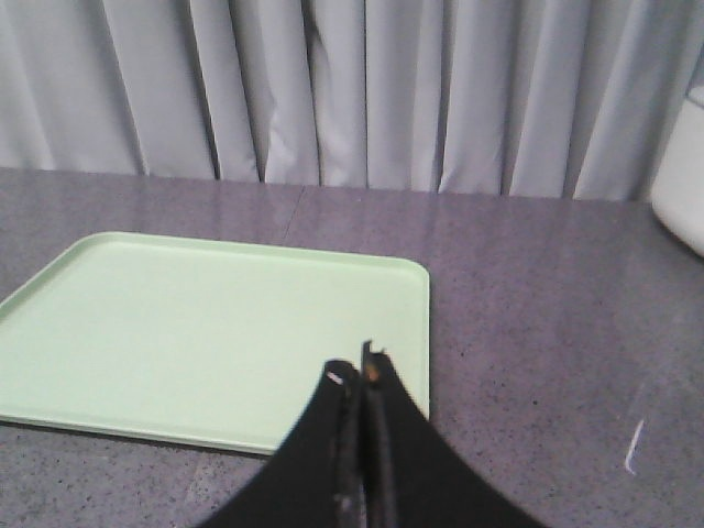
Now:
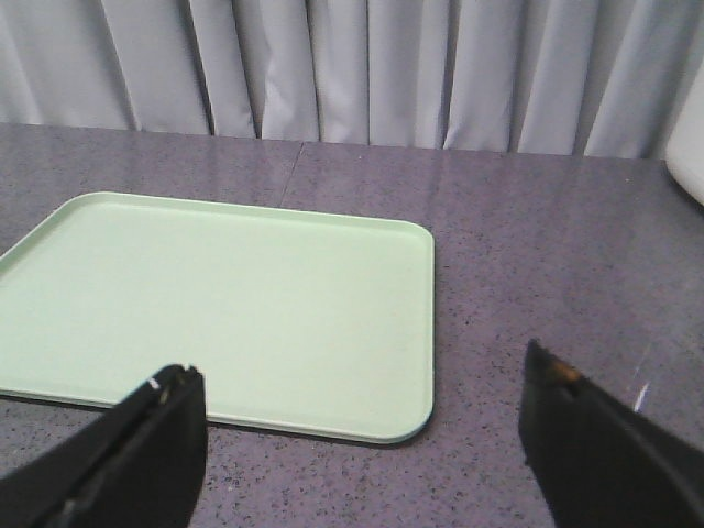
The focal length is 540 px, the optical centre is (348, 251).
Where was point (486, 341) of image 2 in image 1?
[481, 372]
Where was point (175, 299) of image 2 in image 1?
[181, 332]
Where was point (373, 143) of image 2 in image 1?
[371, 187]
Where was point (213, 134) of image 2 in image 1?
[219, 179]
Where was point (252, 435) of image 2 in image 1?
[254, 460]
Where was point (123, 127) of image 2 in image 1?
[132, 171]
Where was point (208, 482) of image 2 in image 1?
[211, 506]
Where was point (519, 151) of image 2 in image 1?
[511, 194]
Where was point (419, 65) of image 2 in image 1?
[414, 114]
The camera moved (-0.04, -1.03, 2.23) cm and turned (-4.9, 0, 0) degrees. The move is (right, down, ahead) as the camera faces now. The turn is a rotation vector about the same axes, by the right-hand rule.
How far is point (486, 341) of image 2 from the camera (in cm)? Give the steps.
Same point in image 1: (481, 372)
Lens distortion: small
Without the rotation = (481, 372) rotated by (4.9, 0, 0) degrees = (479, 324)
Disparity in y = 324 - 341 = -17 px
Pixels from centre = 324 - 251 = 73 px
Depth = (focal length * move down - pixels from centre * move ahead) / disparity = (540 * (-1.03) - 73 * 2.23) / (-17) = (-556.2 - 162.79) / (-17) = -718.99 / (-17) = 42.3 cm
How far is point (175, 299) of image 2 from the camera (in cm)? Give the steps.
Same point in image 1: (181, 332)
Lens distortion: small
Without the rotation = (181, 332) rotated by (4.9, 0, 0) degrees = (183, 285)
Disparity in y = 285 - 299 = -14 px
Pixels from centre = 285 - 251 = 34 px
Depth = (focal length * move down - pixels from centre * move ahead) / disparity = (540 * (-1.03) - 34 * 2.23) / (-14) = (-556.2 - 75.82) / (-14) = -632.02 / (-14) = 45.1 cm
